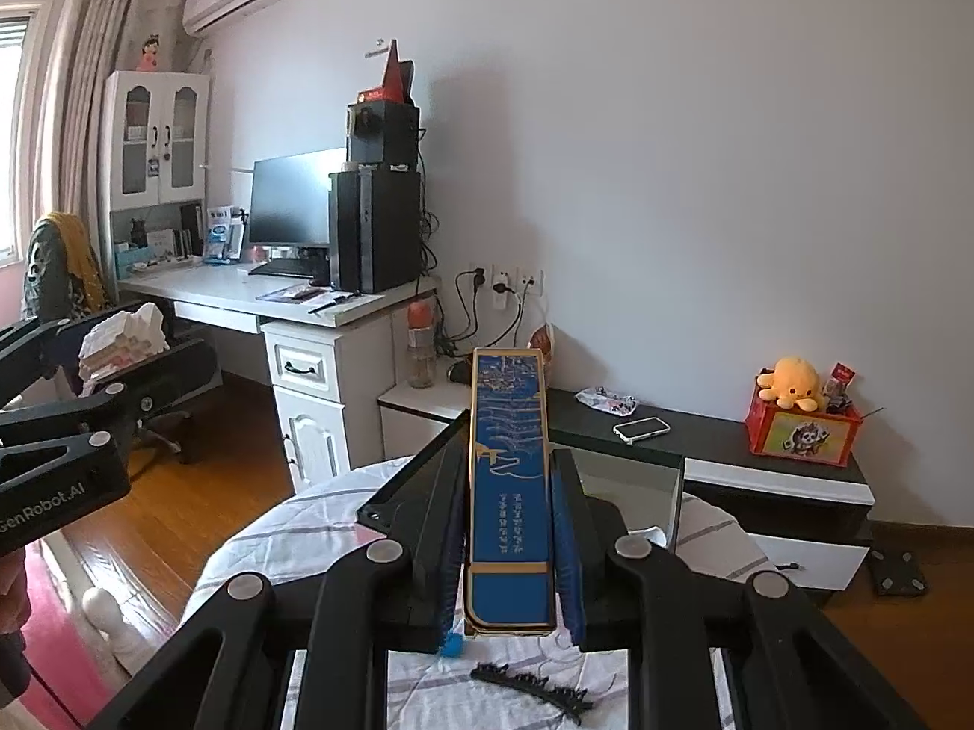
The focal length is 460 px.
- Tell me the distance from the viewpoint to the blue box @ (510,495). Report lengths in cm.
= 9.8
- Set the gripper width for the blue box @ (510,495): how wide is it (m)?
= 0.018
